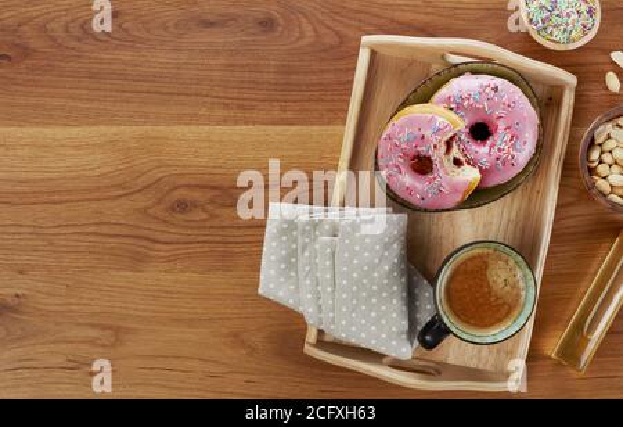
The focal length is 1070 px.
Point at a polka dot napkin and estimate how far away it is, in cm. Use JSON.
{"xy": [346, 275], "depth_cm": 84.0}
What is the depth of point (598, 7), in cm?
90.1
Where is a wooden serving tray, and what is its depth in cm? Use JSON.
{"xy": [452, 228], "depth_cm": 87.7}
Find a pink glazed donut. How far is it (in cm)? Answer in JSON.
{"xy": [492, 125], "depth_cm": 83.0}
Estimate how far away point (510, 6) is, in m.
0.923
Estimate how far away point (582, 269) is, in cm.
90.8
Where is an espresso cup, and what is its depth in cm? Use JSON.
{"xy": [481, 295], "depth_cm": 84.9}
